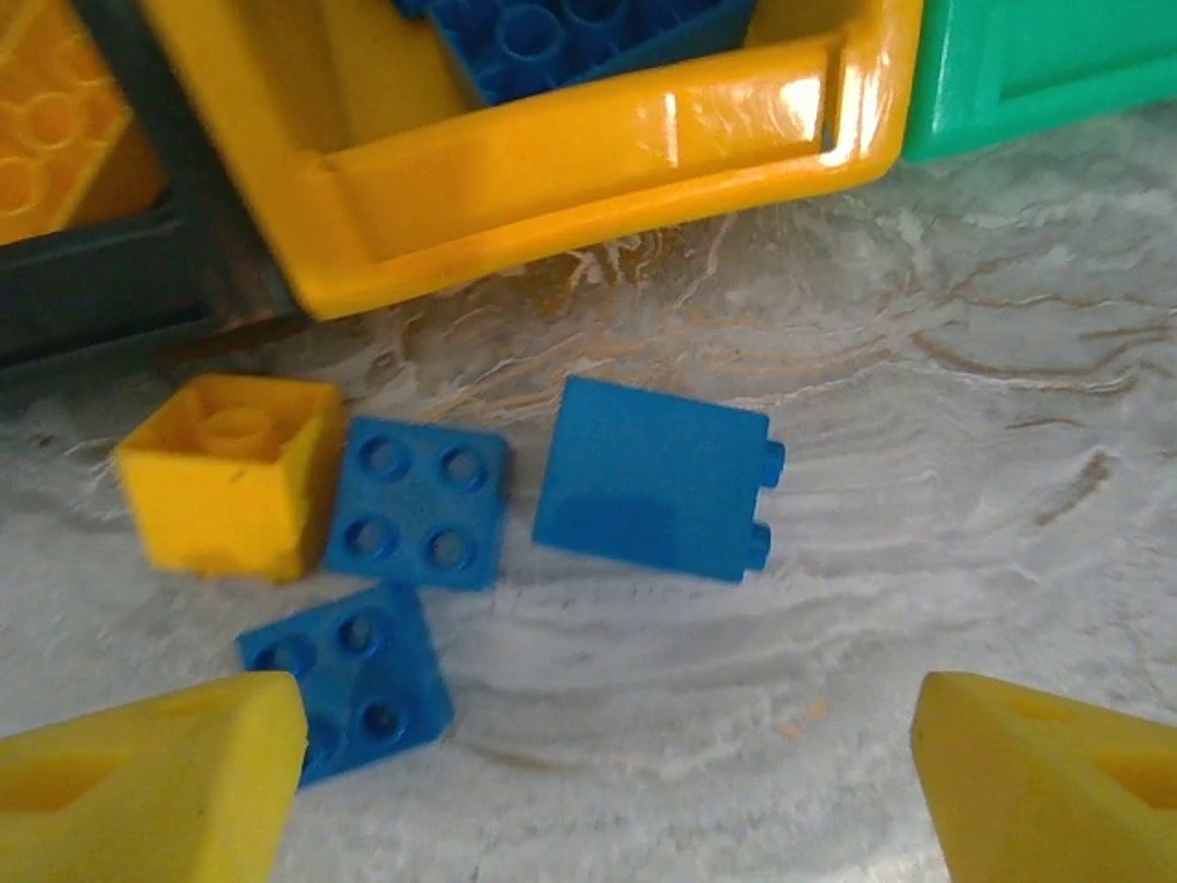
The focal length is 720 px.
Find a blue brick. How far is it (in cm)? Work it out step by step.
Location: (655, 477)
Edges: (549, 458), (756, 500)
Apparent span = sqrt((756 - 549)**2 + (500 - 458)**2) = 211 px
Actual span ~ 3.8 cm
Distance from the camera = focal length * actual span / apparent span = 720 * 3.8 / 211 = 13.0 cm
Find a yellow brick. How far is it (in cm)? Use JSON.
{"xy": [230, 470], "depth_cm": 13.1}
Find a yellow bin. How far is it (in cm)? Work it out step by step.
Location: (390, 194)
Edges: (225, 159), (894, 159)
Apparent span = 894 - 225 = 669 px
Actual span ~ 12.1 cm
Distance from the camera = focal length * actual span / apparent span = 720 * 12.1 / 669 = 13.0 cm
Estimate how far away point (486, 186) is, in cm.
13.0
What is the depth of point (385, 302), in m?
0.139
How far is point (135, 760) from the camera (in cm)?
6.7
